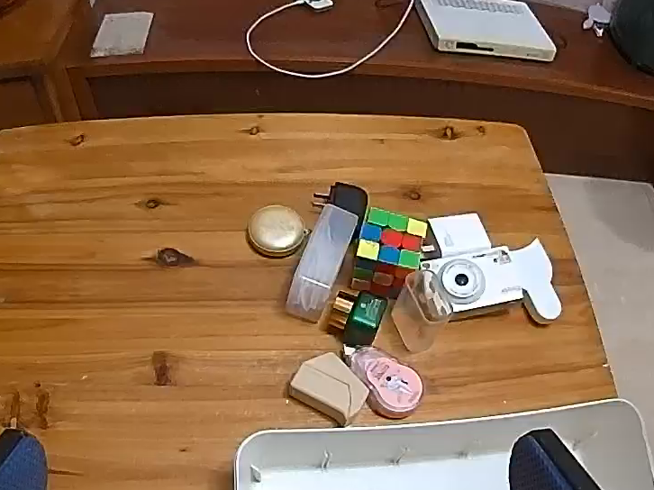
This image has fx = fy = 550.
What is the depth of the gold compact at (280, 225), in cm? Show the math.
Physical size ≈ 5.2 cm
Endpoints: (255, 251), (295, 211)
Size in pixels = √((295 − 255)² + (251 − 211)²) = 57 px
Distance = focal length × physical size / size in pixels = 550 × 5.2 / 57 = 50.2 cm
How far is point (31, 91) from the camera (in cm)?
98.2
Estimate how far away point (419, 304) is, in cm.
43.5
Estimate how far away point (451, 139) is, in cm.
58.4
